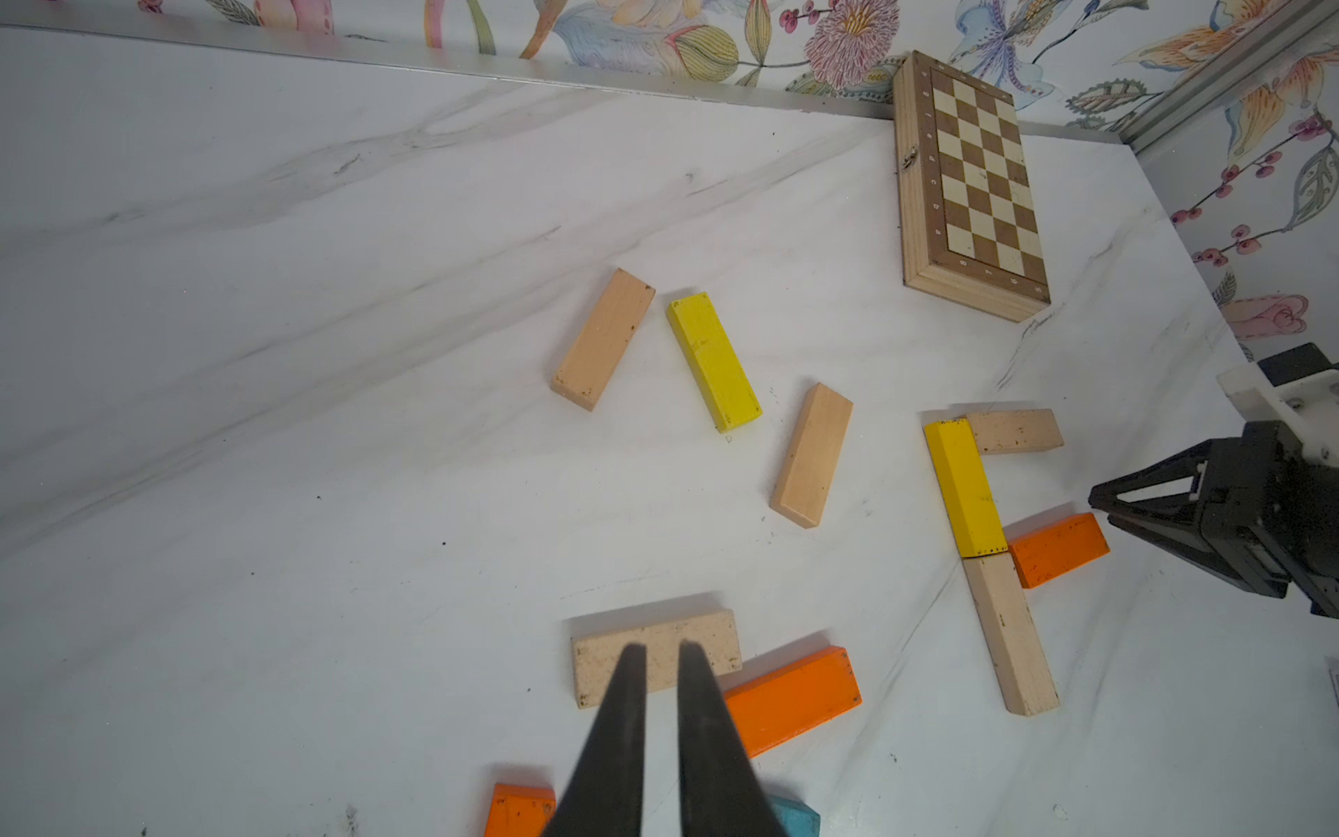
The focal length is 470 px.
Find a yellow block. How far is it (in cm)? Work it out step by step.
Pixel: (732, 402)
Opposite edges: (685, 297), (742, 424)
Size in the image = √((742 - 685)² + (424 - 297)²) = 139 px
Physical size ≈ 8.8 cm
Distance = focal length × physical size / size in the image = 470 × 8.8 / 139 = 29.8 cm
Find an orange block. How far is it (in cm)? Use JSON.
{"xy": [806, 692], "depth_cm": 25.8}
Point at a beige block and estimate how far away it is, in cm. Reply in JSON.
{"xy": [708, 629], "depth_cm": 25.5}
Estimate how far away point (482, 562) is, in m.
0.249
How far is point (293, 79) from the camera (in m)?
0.307
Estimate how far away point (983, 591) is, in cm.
31.2
